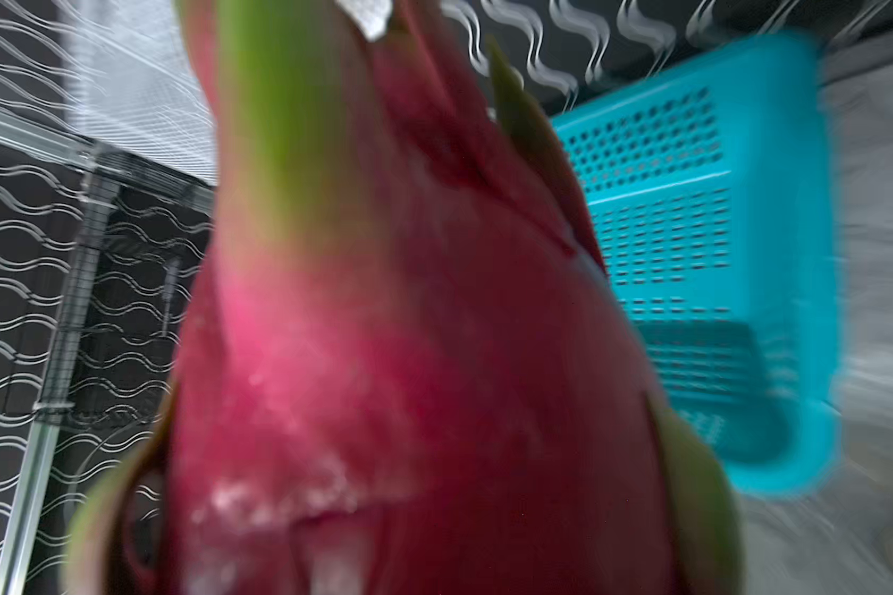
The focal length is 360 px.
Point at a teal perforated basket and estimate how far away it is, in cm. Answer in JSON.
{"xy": [699, 153], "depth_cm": 31.2}
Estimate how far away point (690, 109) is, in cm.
28.4
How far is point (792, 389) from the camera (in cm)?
20.1
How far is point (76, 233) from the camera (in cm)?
57.7
